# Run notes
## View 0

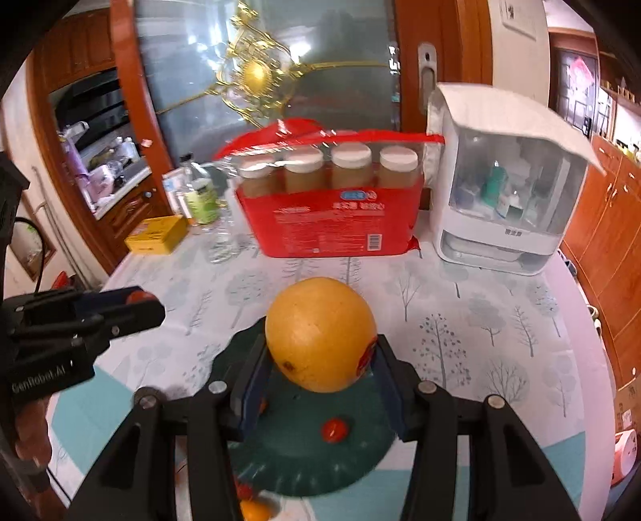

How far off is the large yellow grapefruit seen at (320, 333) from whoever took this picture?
About 92 mm.
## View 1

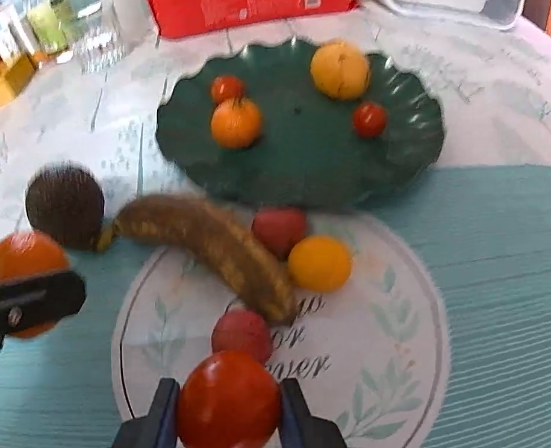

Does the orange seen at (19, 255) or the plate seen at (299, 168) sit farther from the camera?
The plate.
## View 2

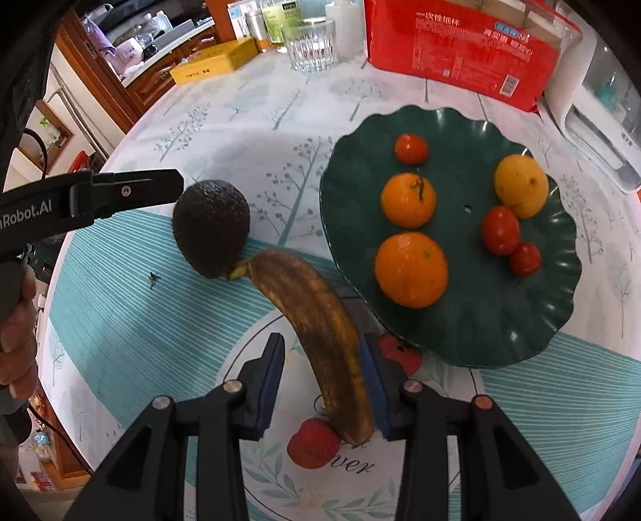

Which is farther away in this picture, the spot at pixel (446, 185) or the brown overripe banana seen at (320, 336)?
The spot at pixel (446, 185).
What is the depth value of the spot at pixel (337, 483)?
About 129 mm.
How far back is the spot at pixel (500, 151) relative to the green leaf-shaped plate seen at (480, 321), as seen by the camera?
About 33 mm.
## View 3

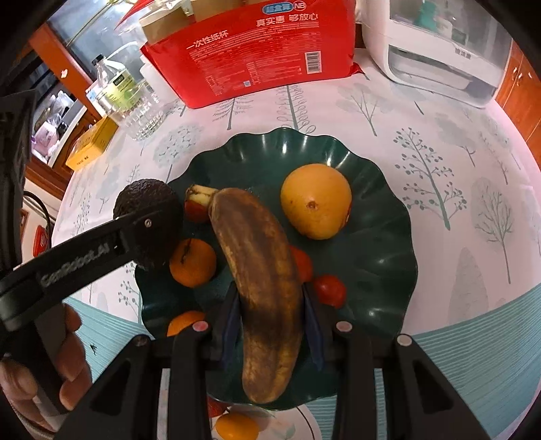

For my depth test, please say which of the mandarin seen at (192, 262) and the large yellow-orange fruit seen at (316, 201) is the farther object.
The mandarin.
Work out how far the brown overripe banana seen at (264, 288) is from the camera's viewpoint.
About 98 mm.
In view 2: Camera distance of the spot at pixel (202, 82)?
About 334 mm.
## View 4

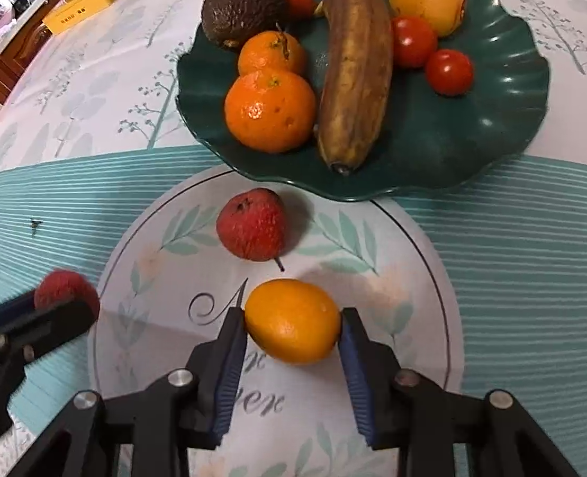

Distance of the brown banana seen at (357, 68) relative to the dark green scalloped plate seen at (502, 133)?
About 79 mm.
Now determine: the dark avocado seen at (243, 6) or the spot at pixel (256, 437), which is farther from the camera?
The dark avocado seen at (243, 6).
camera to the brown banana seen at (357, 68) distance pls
About 127 mm.
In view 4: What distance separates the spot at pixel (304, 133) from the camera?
About 147 mm.
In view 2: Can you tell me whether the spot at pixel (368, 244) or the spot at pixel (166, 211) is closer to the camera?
The spot at pixel (368, 244).
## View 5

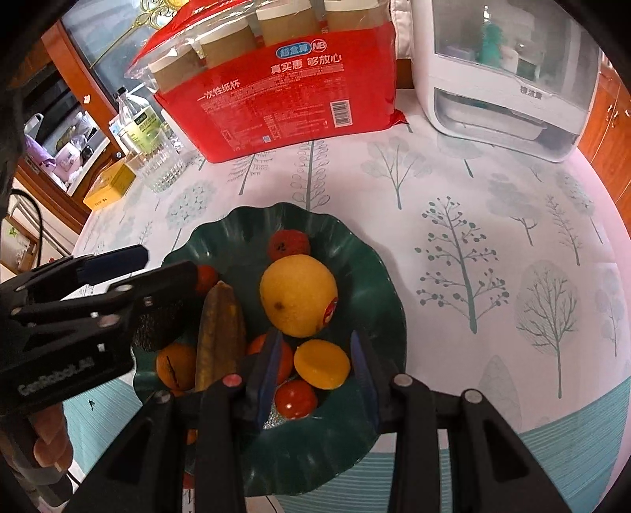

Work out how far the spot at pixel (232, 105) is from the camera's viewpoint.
About 219 mm.
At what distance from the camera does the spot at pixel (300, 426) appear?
About 145 mm.
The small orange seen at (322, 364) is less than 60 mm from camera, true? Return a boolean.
False
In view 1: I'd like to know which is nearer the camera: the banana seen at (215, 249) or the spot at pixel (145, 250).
The banana seen at (215, 249).
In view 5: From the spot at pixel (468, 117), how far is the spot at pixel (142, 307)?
About 365 mm.
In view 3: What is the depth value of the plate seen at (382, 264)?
About 136 mm.
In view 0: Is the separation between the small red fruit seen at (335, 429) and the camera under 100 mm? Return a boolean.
False
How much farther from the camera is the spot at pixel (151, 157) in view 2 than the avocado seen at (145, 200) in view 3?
136 mm.
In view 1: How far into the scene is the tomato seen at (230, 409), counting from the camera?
About 97 mm.
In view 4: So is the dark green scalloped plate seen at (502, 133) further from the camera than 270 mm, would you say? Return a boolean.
False
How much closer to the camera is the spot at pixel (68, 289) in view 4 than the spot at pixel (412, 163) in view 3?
53 mm.
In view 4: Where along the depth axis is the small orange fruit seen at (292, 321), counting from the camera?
About 106 mm.
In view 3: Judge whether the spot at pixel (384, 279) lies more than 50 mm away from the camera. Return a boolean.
True
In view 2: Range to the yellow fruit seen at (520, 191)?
About 138 mm.
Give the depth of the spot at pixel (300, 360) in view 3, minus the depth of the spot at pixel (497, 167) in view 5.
-79 mm.
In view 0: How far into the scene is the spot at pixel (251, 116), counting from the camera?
About 456 mm.
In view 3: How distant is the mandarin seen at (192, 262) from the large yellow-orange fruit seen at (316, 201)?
About 100 mm.
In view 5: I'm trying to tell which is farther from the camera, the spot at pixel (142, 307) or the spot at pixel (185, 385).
The spot at pixel (185, 385).
